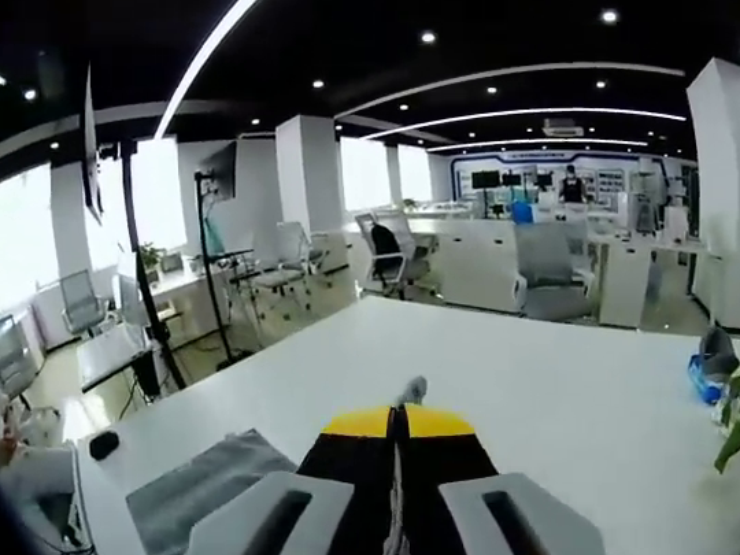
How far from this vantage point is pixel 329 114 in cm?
440.2

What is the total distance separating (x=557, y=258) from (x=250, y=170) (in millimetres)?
4762

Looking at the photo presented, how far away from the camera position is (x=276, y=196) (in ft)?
16.195

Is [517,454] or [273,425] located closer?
[517,454]

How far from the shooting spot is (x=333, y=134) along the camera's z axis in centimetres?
459.9

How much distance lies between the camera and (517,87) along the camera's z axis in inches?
126.79

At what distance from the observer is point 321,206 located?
14.865 feet

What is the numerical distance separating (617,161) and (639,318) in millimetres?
4770

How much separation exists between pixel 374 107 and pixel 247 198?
2724mm

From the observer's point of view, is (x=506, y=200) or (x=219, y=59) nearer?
(x=219, y=59)

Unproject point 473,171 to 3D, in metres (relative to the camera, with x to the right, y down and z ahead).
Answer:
(2.094, -2.173, 5.414)

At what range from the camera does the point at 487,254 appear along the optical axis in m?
2.385

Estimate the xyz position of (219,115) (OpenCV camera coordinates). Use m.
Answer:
(-2.433, -2.539, 3.647)

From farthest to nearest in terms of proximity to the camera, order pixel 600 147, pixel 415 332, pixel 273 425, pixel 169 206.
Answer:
1. pixel 600 147
2. pixel 169 206
3. pixel 415 332
4. pixel 273 425

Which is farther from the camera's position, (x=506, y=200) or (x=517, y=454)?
(x=506, y=200)

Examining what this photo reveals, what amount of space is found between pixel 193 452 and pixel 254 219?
15.619ft

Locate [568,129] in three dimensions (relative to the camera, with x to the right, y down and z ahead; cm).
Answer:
(397.2, -304.6, 433.1)

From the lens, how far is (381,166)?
578.1 cm

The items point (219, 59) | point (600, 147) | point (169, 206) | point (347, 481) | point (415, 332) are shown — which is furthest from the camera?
point (600, 147)

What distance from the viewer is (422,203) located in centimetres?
571.3

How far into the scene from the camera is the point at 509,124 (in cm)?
475.9

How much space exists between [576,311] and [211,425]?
7.541 feet

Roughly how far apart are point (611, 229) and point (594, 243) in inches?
26.03
